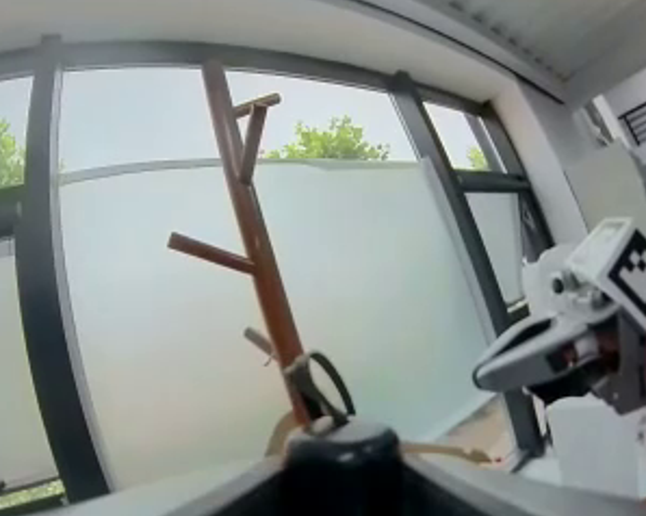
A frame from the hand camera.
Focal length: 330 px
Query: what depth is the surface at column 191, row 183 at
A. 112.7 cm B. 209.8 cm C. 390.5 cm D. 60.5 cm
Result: A.
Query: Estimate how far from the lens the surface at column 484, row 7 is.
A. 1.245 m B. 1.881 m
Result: B.
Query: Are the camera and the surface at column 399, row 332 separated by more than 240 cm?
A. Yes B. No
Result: B.
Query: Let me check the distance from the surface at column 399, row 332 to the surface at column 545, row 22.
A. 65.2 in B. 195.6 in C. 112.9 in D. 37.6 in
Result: C.
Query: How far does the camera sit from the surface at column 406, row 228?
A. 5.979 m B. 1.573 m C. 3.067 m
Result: B.
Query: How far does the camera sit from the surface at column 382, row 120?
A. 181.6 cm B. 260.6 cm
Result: A.
